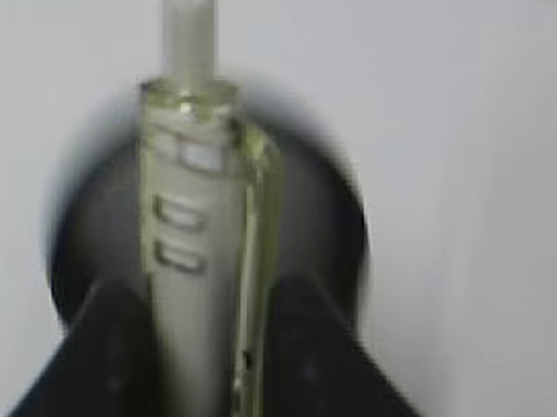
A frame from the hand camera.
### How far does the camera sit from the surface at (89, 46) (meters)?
~0.455 meters

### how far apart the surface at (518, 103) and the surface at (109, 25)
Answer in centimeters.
~18.7 centimeters

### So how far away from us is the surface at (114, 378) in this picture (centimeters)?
~9.3 centimeters

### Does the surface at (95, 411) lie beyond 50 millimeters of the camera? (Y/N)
Y

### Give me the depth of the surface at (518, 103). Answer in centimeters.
~43.8 centimeters

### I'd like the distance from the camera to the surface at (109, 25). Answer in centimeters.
~46.2 centimeters

